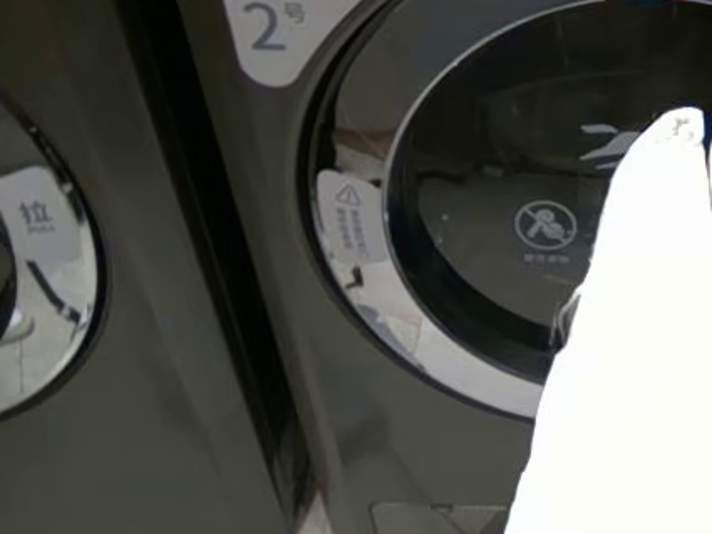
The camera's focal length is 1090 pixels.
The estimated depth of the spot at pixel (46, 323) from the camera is 108.6 cm.
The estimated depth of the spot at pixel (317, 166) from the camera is 90.7 cm.
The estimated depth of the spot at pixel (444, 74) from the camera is 82.6 cm.
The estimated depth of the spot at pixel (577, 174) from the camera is 88.0 cm.
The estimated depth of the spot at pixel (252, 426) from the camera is 121.5 cm.
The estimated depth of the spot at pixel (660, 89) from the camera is 80.4 cm.
